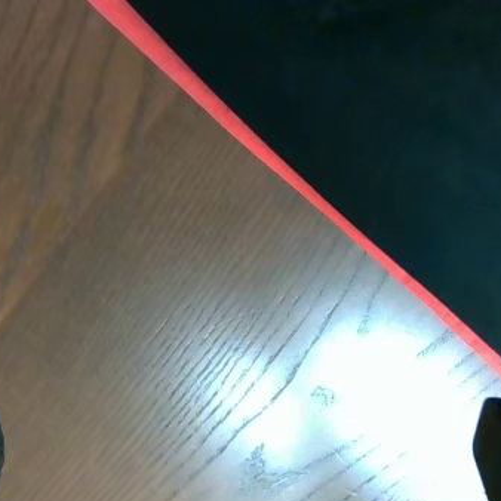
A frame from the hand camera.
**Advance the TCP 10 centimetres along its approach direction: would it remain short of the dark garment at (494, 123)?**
Yes.

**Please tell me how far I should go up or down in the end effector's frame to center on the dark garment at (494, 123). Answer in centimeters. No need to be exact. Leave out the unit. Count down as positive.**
-3

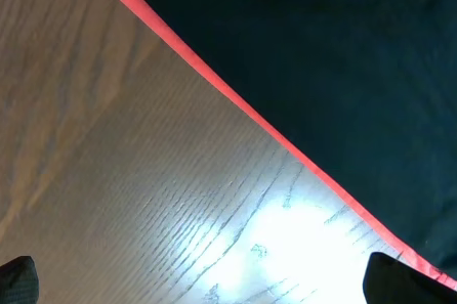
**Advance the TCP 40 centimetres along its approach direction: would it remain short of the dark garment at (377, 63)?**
No.

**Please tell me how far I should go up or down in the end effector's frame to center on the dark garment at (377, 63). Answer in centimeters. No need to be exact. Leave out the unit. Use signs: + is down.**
-3

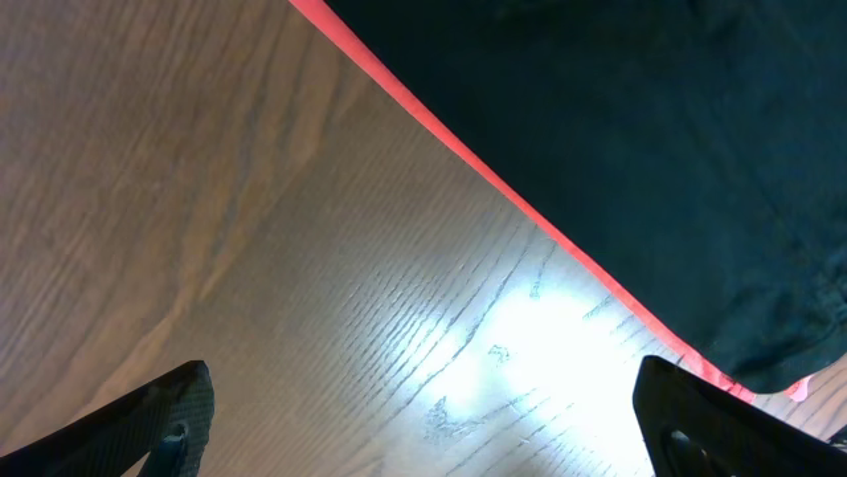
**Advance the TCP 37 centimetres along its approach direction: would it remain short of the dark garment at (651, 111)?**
No.

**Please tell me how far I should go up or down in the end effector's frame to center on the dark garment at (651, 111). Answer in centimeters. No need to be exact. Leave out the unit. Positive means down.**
-3

